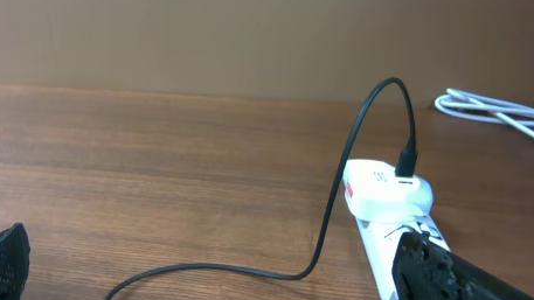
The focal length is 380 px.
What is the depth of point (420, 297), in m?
0.084
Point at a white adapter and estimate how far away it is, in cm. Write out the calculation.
Pixel: (388, 199)
Endpoints: (364, 244), (431, 220)
Apparent span = √((431 − 364)² + (244 − 220)²) = 71 px
Real span ≈ 6.3 cm
Distance = focal length × real span ÷ apparent span = 380 × 6.3 ÷ 71 = 33.7 cm
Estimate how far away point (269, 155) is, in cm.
48.0
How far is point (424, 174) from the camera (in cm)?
45.4
